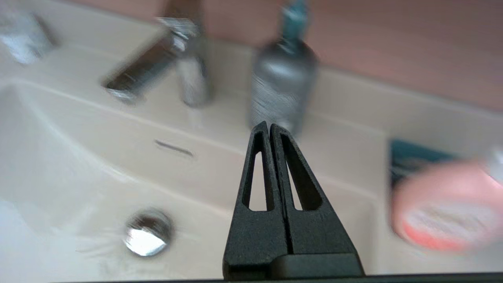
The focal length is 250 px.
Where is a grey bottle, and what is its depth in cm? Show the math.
Position in the image: (285, 68)
Edge pixels: (256, 59), (316, 70)
Span in pixels = √((316 − 256)² + (70 − 59)²) = 61 px
Real span ≈ 6.9 cm
Depth = focal length × real span / span in pixels = 250 × 6.9 / 61 = 28.3 cm
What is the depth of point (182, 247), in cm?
37.4
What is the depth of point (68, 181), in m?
0.42
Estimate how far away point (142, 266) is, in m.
0.36
